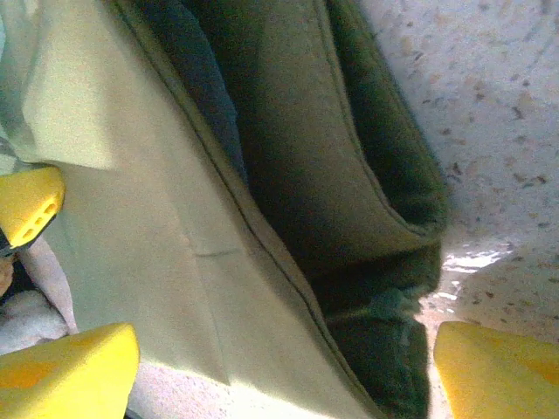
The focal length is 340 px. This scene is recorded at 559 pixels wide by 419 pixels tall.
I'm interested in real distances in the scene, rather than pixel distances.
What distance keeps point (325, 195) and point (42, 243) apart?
45.4 centimetres

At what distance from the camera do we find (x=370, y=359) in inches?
4.00

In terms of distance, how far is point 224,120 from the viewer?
0.381 ft

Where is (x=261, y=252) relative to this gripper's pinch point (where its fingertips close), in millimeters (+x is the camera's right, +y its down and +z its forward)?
(-7, -23, 9)

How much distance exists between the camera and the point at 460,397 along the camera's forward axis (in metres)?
0.081

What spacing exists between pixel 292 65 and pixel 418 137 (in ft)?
0.122

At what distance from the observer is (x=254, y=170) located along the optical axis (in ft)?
0.383

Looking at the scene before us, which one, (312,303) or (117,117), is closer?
(312,303)

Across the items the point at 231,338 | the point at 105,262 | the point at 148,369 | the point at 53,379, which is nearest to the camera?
the point at 53,379

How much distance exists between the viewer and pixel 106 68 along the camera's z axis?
131 mm

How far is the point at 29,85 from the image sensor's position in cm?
19.6

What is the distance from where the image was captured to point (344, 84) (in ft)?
0.288

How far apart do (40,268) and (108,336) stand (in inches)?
21.55

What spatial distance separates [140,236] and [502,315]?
17.7 centimetres

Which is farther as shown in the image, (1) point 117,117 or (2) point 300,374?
(1) point 117,117

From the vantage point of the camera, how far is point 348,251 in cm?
10.4

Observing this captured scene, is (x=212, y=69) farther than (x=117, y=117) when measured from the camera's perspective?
No

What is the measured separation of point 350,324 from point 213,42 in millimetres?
97

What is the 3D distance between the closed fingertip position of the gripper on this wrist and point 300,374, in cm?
2.4

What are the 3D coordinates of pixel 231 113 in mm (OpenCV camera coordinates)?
(-16, -33, 114)

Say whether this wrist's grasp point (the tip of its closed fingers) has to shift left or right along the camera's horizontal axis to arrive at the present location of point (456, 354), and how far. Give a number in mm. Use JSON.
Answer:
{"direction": "right", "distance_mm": 41}

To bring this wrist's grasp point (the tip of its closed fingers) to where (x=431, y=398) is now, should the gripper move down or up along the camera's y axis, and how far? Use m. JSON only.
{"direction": "down", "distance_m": 0.028}

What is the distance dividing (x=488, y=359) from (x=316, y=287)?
0.188 feet

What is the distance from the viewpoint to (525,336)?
7.8 centimetres

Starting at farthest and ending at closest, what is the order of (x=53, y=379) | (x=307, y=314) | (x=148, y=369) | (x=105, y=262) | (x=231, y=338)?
1. (x=148, y=369)
2. (x=105, y=262)
3. (x=231, y=338)
4. (x=307, y=314)
5. (x=53, y=379)

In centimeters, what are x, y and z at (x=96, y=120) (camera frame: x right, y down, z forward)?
(-8.7, -4.4, 16.0)

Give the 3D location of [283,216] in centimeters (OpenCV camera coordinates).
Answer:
(0.1, 0.1, 11.6)
